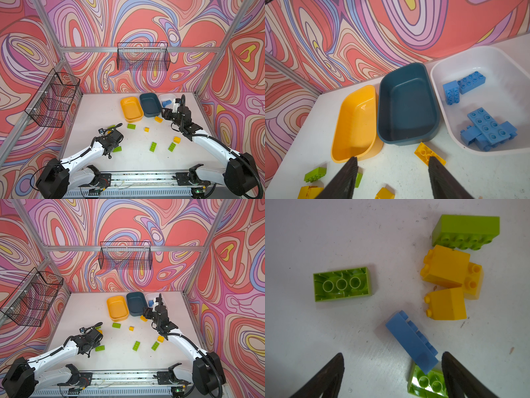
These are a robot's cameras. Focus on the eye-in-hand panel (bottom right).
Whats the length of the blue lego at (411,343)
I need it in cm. 6.5 cm
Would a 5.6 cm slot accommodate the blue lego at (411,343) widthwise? Yes
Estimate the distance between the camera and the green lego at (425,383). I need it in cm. 13.4 cm
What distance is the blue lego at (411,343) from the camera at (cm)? 11.8 cm
